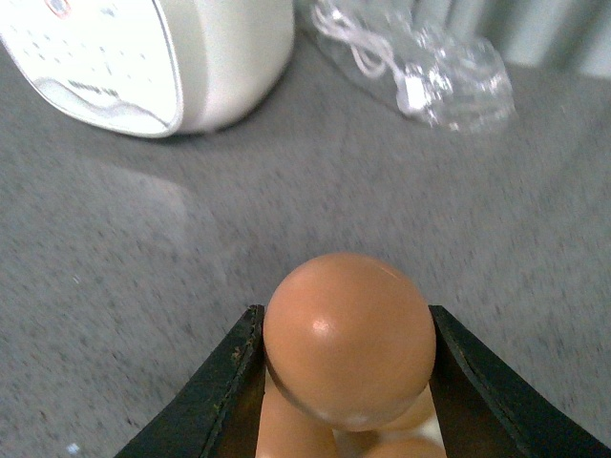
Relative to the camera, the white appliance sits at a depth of 259 millimeters.
